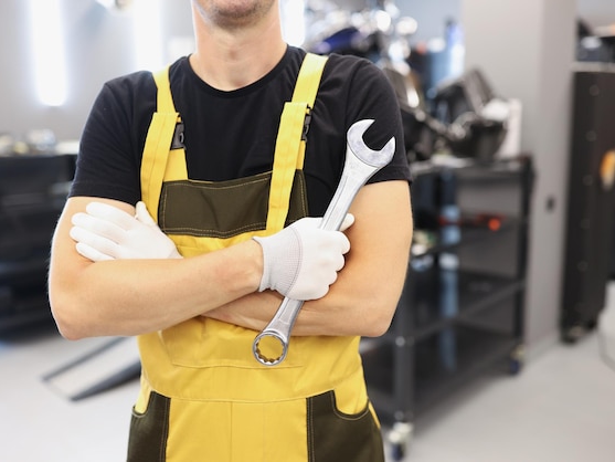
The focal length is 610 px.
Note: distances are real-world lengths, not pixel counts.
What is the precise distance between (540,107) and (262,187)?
2.70 metres

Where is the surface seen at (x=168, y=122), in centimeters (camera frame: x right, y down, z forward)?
(-25, -19, 108)

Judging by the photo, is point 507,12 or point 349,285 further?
point 507,12

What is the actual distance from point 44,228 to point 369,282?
2983 millimetres

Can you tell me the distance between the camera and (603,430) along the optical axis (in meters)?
2.76

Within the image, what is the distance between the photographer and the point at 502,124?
2.97 metres

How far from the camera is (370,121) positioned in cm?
103

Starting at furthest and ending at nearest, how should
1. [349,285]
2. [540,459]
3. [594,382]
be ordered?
[594,382] → [540,459] → [349,285]

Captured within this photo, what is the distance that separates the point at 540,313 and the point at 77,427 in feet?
8.63

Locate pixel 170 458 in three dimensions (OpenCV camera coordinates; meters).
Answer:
(-0.24, 0.40, 1.08)

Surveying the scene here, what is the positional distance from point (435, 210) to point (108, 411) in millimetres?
1931

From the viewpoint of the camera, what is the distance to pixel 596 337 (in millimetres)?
3948

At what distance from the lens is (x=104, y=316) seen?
987 mm

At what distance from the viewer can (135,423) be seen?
1134mm

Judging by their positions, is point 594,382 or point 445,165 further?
point 594,382

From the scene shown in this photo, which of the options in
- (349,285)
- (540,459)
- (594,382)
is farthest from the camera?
(594,382)

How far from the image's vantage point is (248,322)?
101 cm

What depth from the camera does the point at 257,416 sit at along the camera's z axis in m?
1.04

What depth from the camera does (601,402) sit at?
3034 millimetres

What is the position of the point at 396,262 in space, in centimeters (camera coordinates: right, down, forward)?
(16, 5, 105)

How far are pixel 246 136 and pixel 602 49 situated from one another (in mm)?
5251

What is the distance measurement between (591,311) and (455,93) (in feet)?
5.55

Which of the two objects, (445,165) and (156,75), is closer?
(156,75)
